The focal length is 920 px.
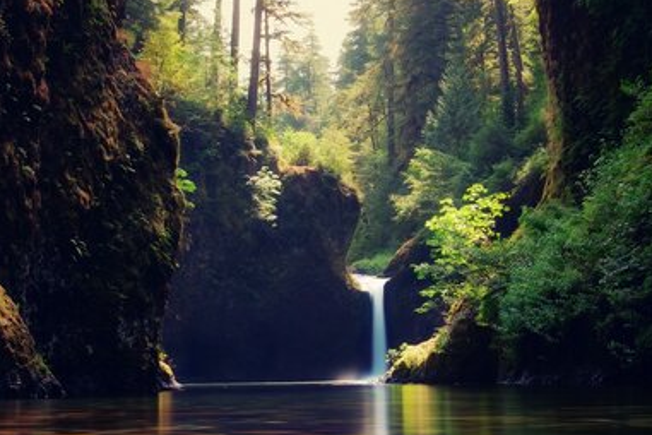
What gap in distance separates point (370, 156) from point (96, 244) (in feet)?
141

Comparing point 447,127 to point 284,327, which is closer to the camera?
point 284,327

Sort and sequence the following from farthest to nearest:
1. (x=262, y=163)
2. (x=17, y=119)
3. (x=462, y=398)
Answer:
(x=262, y=163), (x=17, y=119), (x=462, y=398)

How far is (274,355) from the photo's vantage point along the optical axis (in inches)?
1579

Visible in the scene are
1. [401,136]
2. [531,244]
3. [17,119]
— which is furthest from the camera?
[401,136]

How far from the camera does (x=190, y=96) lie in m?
36.3

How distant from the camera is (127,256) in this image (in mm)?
17378

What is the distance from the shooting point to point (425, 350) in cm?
2439

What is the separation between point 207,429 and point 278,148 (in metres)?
34.5

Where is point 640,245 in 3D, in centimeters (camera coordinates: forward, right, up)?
(1452, 501, -45)

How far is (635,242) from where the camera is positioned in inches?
581

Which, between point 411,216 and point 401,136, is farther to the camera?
point 401,136

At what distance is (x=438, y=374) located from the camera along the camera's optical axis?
70.9 feet

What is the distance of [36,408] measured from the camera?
9.35 meters

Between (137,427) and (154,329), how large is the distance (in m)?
11.7

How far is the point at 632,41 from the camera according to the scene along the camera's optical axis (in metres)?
19.9

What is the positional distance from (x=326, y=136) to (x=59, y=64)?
88.0 ft

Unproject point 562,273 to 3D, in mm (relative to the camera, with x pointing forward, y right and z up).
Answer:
(16247, 4201, -989)

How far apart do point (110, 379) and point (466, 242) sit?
10.6 meters

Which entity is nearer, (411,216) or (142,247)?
(142,247)

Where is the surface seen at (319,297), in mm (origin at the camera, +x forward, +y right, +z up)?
(39699, -295, -3450)

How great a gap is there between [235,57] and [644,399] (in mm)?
31547

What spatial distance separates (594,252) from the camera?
15.6 metres
